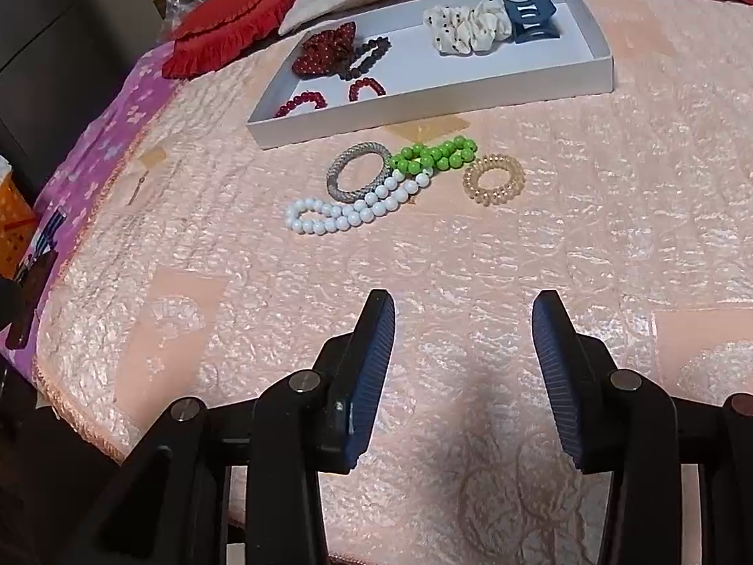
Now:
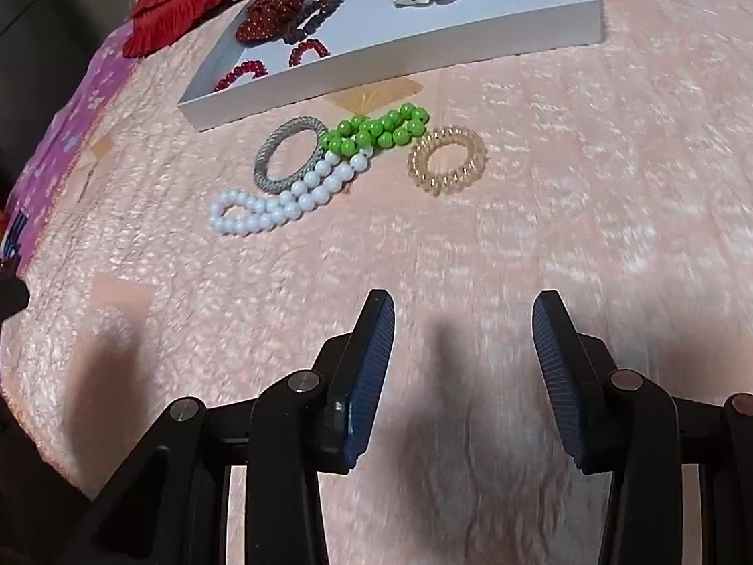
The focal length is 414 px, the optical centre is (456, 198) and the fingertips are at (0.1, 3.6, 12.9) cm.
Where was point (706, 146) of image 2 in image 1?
[691, 172]
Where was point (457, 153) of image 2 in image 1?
[501, 175]
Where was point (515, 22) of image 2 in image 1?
[543, 75]
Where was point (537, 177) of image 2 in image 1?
[563, 193]
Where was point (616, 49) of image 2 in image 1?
[623, 97]
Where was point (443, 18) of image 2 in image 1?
[484, 68]
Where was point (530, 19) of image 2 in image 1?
[555, 73]
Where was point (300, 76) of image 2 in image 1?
[361, 109]
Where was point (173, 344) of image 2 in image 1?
[250, 323]
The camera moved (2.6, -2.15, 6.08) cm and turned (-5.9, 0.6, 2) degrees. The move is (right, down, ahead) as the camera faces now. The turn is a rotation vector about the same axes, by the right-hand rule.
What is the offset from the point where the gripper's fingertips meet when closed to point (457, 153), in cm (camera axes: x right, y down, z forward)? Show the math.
Same point in image 1: (501, 175)
Lens distortion: small
Corrected for the turn = (501, 175) rotated by (5.9, -0.6, -2) degrees = (496, 130)
Parallax in x = 496 - 457 = 39 px
Pixels from centre = 496 - 456 = 40 px
Depth = (focal length * move right - pixels from centre * move ahead) / parallax = (414 * 2.6 - 40 * 6.08) / 39 = (1076.4 - 243.2) / 39 = 833.2 / 39 = 21.4 cm
Right of the camera = (x - centre x) * depth / focal length = (457 - 456) * 21.4 / 414 = 0.1 cm
Down from the camera = (y - centre y) * depth / focal length = (153 - 198) * 21.4 / 414 = -2.3 cm
From the fingertips = (right, down, depth) - fingertips = (0.1, -2.3, 21.4) - (0.1, 3.6, 12.9) = (0.0, -5.9, 8.5) cm
Would the fingertips close on that exact spot? no
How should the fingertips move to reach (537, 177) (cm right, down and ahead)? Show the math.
Same point in image 1: (563, 193)
Lens distortion: small
Corrected for the turn = (563, 193) rotated by (5.9, -0.6, -2) degrees = (558, 147)
Parallax in y = 147 - 177 = -30 px
Pixels from centre = 147 - 198 = -51 px
Depth = (focal length * move down - pixels from centre * move ahead) / parallax = (414 * (-2.15) - (-51) * 6.08) / (-30) = (-890.1 - (-310.08)) / (-30) = -580.02 / (-30) = 19.3 cm
Right of the camera = (x - centre x) * depth / focal length = (537 - 456) * 19.3 / 414 = 3.8 cm
Down from the camera = (y - centre y) * depth / focal length = (177 - 198) * 19.3 / 414 = -1.0 cm
From the fingertips = (right, down, depth) - fingertips = (3.8, -1.0, 19.3) - (0.1, 3.6, 12.9) = (3.7, -4.6, 6.4) cm
Would the fingertips close on that exact spot? no
